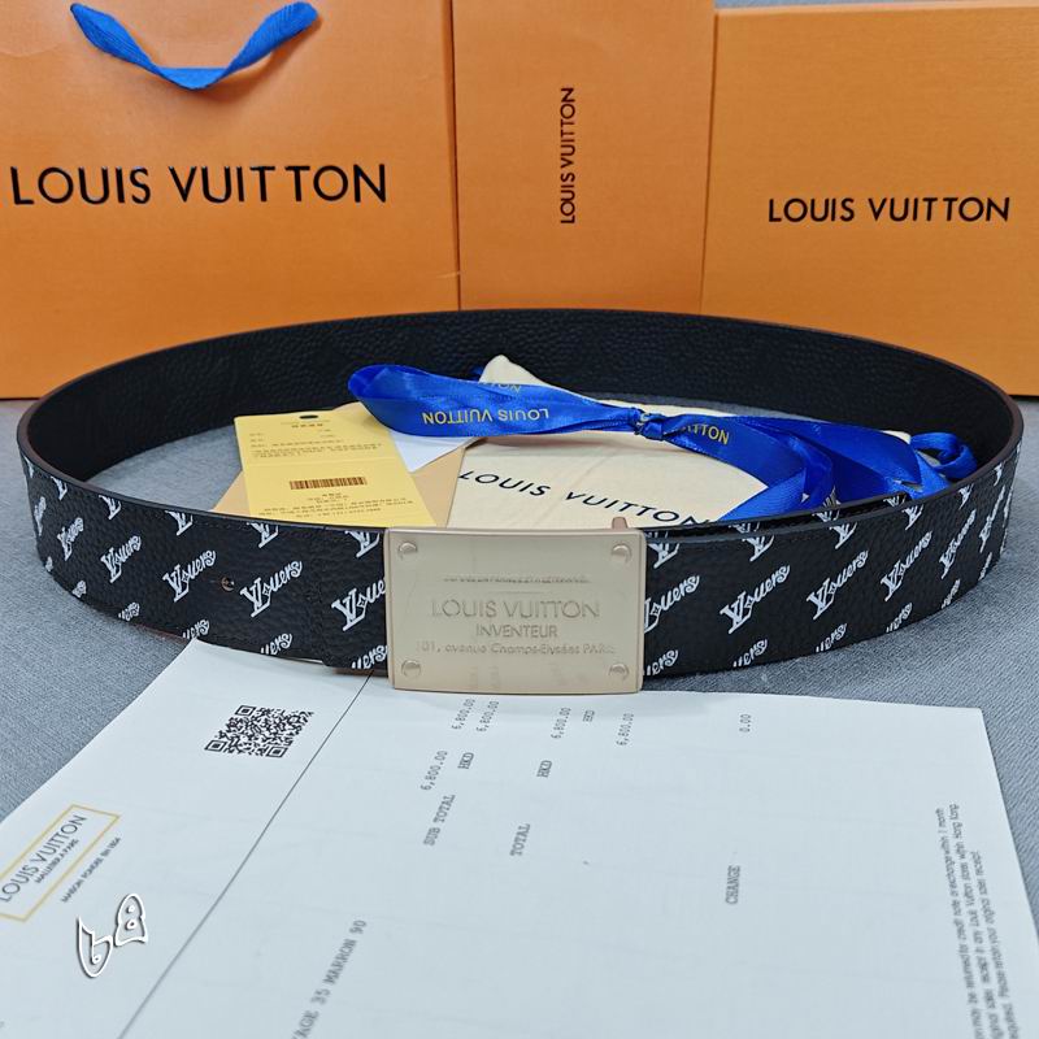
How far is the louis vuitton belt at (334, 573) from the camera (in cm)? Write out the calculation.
Opposite edges: (19, 465), (1014, 490)
Physical size ~ 36.0 cm
Size in the image = sqrt((1014 - 19)**2 + (490 - 465)**2) = 995 px
Focal length ~ 1280 px
Distance from the camera = focal length * physical size / size in the image = 1280 * 36.0 / 995 = 46.3 cm
